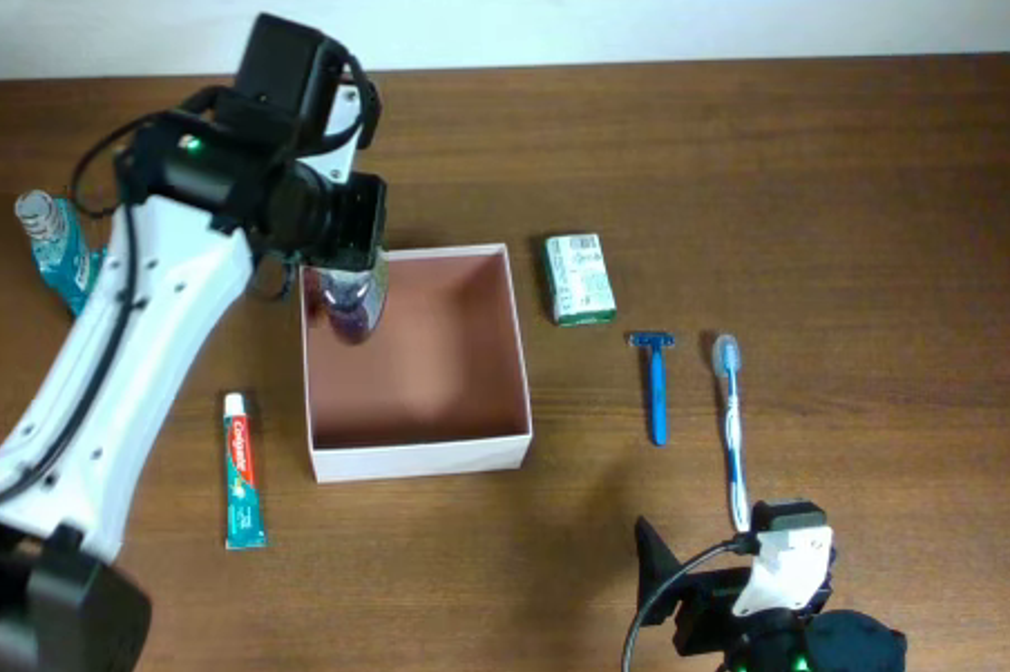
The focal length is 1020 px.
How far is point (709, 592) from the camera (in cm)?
70.5
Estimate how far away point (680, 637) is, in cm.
73.2
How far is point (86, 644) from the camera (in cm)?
44.8
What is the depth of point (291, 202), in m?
0.56
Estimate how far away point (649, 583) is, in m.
0.77
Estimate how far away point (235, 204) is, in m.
0.51
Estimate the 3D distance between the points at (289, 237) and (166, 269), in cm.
15.2
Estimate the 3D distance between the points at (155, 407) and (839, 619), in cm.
42.6
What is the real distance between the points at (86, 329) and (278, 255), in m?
0.24
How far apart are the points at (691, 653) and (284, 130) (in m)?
0.47
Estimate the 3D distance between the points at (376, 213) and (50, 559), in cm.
33.8
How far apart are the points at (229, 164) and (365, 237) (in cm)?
18.2
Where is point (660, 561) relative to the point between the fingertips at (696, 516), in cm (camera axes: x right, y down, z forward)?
-4.7, 2.2, -7.2
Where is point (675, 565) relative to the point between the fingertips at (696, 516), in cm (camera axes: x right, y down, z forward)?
-3.8, 2.4, -7.7
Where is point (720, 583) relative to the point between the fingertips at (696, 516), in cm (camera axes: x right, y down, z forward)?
-1.0, 3.4, -8.9
